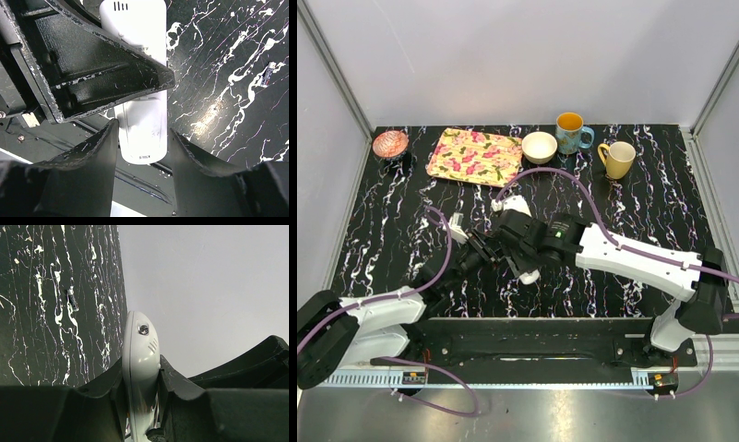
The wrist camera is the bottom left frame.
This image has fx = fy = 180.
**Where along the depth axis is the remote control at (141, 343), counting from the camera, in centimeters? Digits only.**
9.8

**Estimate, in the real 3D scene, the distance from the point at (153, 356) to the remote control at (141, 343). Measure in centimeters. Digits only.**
1.0

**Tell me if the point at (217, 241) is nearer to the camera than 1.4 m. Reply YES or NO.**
YES.

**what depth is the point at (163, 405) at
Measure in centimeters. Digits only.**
8.7

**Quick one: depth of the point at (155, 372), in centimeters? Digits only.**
10.1

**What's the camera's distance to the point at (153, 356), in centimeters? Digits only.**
9.9

